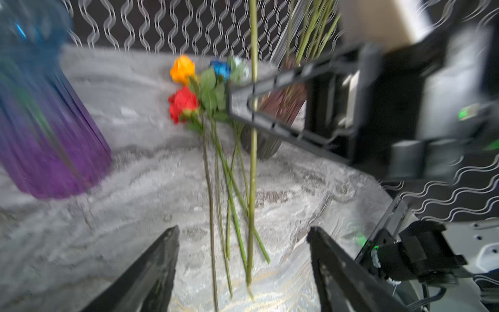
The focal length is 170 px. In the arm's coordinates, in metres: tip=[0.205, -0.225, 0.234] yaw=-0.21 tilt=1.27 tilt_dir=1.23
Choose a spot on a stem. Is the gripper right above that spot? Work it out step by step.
Stem: at (226, 260)
Going straight down, the gripper lands at: (183, 298)
Offset right in the image: about 0.057 m
Offset up in the image: about 0.046 m
Image right, in the arm's axes = (cos(yaw), sin(yaw)) = (cos(-0.21), sin(-0.21)) = (0.978, -0.208)
Image up, in the arm's axes = (-sin(yaw), cos(yaw)) = (0.208, 0.978)
Move = offset right * image right + offset up * image up = 0.057 * (0.978, -0.208) + 0.046 * (0.208, 0.978) = (0.065, 0.033) m
Goal = tip + move = (0.205, -0.225) + (0.065, 0.033) = (0.270, -0.192) m
Length of the move = sqrt(0.065^2 + 0.033^2) = 0.073 m
Lined up (within 0.02 m)? 0.073 >= 0.02, so no
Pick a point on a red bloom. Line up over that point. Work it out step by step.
Red bloom: at (182, 101)
Going straight down, the gripper lands at: (183, 298)
Offset right in the image: about -0.084 m
Offset up in the image: about 0.316 m
Image right, in the arm's axes = (cos(yaw), sin(yaw)) = (cos(-0.21), sin(-0.21)) = (0.978, -0.208)
Image up, in the arm's axes = (-sin(yaw), cos(yaw)) = (0.208, 0.978)
Move = offset right * image right + offset up * image up = -0.084 * (0.978, -0.208) + 0.316 * (0.208, 0.978) = (-0.016, 0.327) m
Goal = tip + move = (0.205, -0.225) + (-0.016, 0.327) = (0.189, 0.102) m
Length of the move = sqrt((-0.016)^2 + 0.327^2) = 0.327 m
Lined up before moving (within 0.02 m)? 0.327 >= 0.02, so no
